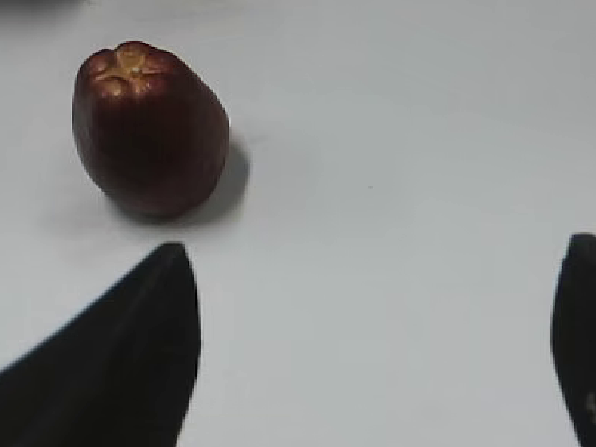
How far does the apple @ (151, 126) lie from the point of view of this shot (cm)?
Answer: 32.8 cm.
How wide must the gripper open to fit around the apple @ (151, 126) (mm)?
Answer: 85 mm.
